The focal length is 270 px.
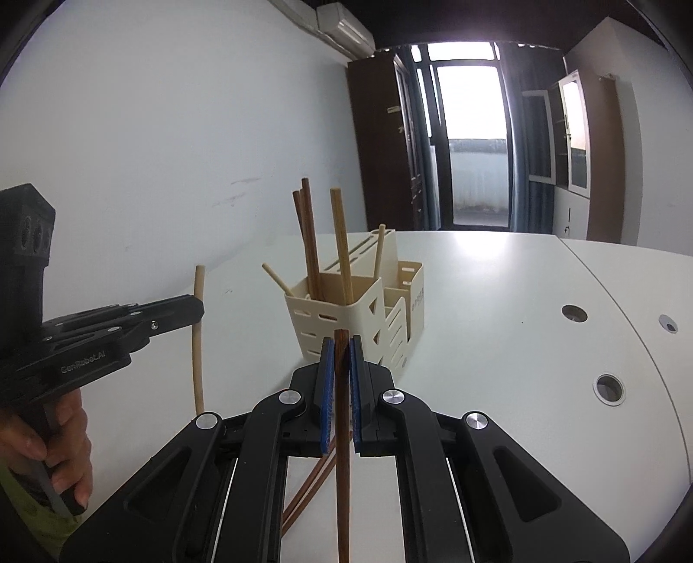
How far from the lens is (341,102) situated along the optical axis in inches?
66.47

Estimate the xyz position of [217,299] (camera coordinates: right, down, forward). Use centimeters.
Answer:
(-30.9, 3.7, 58.7)

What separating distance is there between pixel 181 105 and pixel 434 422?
1.035 m

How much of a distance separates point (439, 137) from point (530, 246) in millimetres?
2514

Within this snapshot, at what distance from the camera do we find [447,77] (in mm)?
2156

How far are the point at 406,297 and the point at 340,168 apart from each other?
5.456 feet

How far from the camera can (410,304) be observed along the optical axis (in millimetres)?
306

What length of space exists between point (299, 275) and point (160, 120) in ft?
2.270

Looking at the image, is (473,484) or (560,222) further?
(560,222)

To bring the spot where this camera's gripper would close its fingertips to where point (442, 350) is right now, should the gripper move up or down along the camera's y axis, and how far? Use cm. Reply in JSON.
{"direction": "down", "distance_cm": 5.3}

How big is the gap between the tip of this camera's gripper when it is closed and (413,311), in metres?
0.208

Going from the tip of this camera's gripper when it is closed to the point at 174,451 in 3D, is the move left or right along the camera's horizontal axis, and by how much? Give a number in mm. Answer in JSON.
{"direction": "left", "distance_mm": 47}

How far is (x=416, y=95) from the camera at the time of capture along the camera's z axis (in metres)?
2.281

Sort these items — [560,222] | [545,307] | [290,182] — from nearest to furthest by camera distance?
[545,307] < [290,182] < [560,222]

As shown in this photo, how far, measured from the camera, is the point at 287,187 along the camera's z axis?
123.9 cm

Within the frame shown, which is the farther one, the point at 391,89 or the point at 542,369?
the point at 391,89

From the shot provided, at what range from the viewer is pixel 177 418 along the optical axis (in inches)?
10.71

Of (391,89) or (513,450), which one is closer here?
(513,450)

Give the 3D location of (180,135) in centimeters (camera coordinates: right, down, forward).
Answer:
(-55.0, -49.4, 65.7)

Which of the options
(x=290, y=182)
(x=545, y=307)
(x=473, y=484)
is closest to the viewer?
(x=473, y=484)

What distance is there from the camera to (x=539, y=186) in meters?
2.083

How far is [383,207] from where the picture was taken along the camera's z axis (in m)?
2.162

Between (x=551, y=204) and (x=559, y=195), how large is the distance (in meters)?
0.233

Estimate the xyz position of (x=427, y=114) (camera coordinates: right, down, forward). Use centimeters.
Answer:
(89.8, -187.6, 243.2)

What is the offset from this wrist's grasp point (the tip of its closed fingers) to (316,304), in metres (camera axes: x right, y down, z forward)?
(-0.024, -0.021, 0.074)

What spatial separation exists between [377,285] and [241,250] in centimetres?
89.6

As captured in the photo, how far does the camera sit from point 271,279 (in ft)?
2.113
